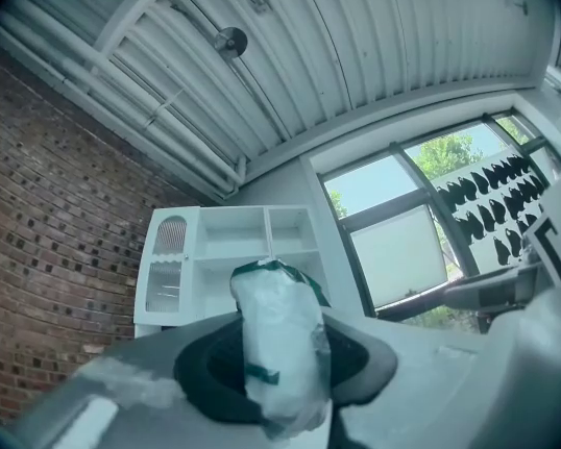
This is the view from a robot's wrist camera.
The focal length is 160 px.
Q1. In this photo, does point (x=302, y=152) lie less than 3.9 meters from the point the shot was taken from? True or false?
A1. true

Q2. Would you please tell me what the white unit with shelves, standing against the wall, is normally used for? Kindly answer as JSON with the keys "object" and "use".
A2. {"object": "white shelving cabinet", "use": "storing and displaying items"}

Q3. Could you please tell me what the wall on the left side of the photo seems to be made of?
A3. It seems to be made of reddish-brown bricks.

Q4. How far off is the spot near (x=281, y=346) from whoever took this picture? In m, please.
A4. 0.07

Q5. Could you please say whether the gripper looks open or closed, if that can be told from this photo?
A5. I'm sorry, but the gripper's jaws can't be made out clearly enough in this photo to say whether it is open or closed.

